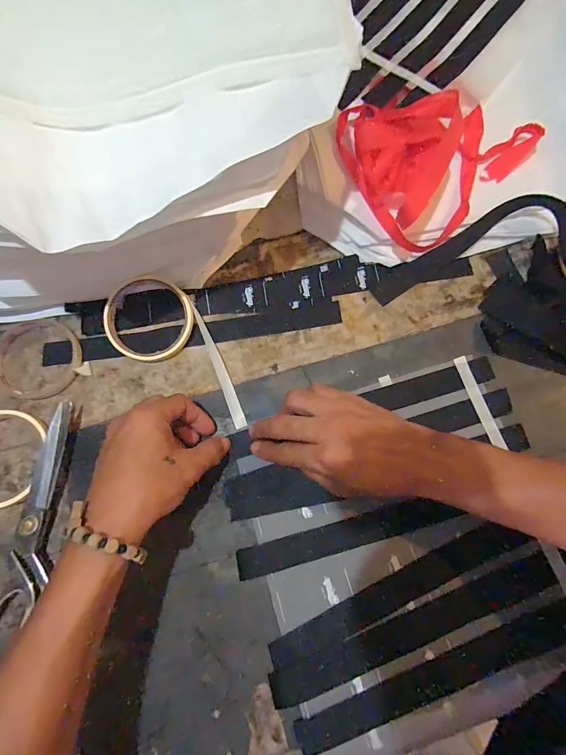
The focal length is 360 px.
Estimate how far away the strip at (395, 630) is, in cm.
29.9
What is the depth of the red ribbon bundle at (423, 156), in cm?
38.2
